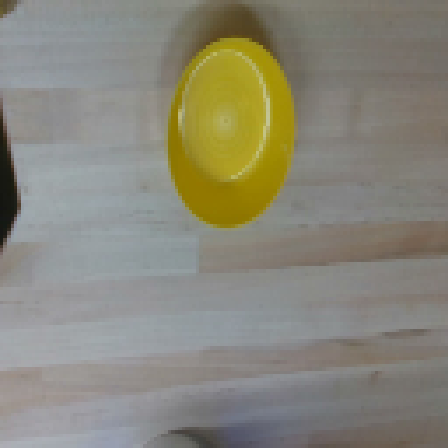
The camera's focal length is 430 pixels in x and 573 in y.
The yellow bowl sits 41 cm from the camera.
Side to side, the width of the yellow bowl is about 11 cm.
